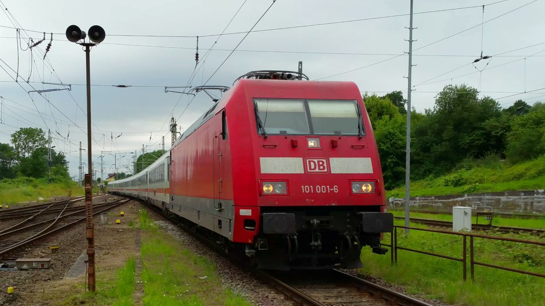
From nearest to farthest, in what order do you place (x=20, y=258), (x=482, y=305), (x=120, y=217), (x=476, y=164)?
(x=482, y=305) < (x=20, y=258) < (x=120, y=217) < (x=476, y=164)

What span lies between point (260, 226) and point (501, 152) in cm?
4528

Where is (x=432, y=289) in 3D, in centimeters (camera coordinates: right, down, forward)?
(257, 219, 794)

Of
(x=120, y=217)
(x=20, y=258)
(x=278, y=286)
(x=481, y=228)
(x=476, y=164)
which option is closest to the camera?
(x=278, y=286)

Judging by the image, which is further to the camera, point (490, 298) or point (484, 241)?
point (484, 241)

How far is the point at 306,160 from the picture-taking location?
8585 millimetres

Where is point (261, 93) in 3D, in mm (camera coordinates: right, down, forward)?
(-209, -1084, 9098)

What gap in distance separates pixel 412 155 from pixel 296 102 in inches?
1766

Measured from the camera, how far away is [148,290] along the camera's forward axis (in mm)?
8079

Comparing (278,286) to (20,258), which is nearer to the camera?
(278,286)

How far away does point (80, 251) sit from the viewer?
1368cm

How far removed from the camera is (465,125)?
50500mm

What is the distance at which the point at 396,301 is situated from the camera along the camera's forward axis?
7179mm

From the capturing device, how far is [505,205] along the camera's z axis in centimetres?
2884

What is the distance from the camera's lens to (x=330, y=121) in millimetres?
9173

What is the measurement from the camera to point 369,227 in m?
8.24

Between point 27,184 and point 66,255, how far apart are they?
177 ft

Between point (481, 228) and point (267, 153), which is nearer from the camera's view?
point (267, 153)

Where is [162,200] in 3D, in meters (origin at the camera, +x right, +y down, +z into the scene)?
(-5.33, 2.30, 23.96)

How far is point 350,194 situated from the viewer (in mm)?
8520

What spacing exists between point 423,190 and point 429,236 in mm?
27095

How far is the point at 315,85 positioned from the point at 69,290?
5686 millimetres

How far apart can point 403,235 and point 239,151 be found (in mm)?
7744
